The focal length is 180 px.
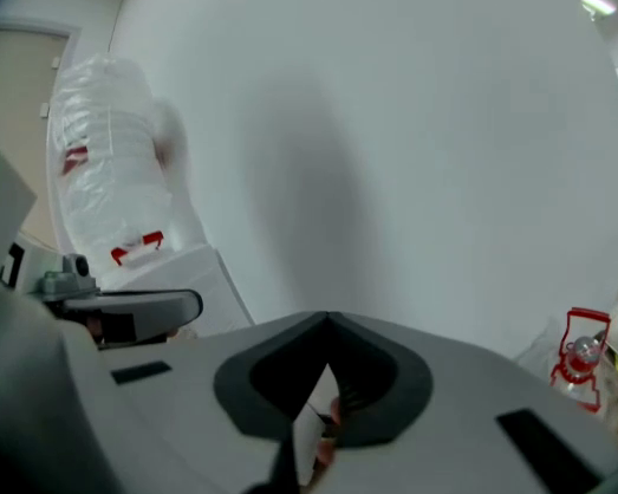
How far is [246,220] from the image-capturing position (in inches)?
13.49

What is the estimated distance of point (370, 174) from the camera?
244mm

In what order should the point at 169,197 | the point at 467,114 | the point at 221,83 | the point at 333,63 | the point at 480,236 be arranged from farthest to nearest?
1. the point at 169,197
2. the point at 221,83
3. the point at 480,236
4. the point at 333,63
5. the point at 467,114

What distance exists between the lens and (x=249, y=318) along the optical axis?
0.442 metres

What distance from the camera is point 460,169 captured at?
19.7 cm

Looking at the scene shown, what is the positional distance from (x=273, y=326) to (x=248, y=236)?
0.292 meters

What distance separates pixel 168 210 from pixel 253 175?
8.46 inches

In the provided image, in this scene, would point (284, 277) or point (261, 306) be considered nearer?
point (284, 277)

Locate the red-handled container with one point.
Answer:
[583, 363]

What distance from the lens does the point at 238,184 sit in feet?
1.051

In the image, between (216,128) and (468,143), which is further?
(216,128)

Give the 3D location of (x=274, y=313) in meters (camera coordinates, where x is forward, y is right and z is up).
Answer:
(0.414, -0.081, -0.158)

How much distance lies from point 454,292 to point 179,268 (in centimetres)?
51.6

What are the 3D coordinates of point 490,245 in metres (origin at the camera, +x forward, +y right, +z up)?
(0.218, 0.310, -0.007)

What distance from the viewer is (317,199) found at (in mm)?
284

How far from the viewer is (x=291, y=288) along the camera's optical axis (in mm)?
370

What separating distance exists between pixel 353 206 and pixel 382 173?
0.223 feet

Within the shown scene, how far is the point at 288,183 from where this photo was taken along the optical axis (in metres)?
0.289
